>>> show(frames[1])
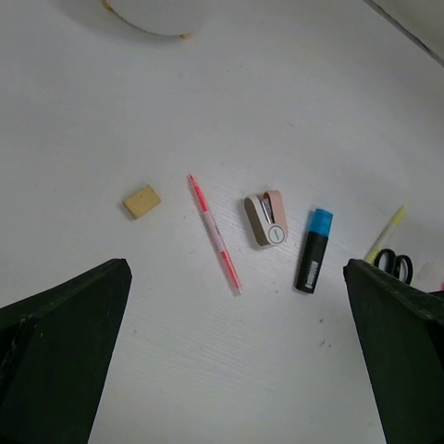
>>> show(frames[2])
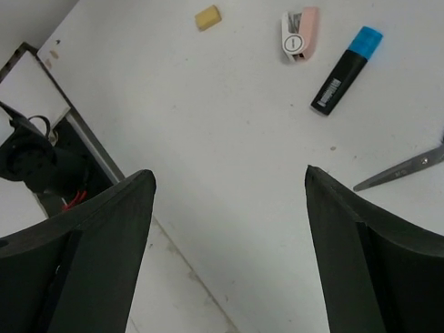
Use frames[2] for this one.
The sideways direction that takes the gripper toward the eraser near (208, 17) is left.
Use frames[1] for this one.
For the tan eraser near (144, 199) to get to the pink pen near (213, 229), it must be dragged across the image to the right.
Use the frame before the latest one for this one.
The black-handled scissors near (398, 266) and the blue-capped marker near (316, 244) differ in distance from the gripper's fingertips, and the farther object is the black-handled scissors.
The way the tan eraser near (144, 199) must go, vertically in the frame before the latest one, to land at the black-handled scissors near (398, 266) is down.
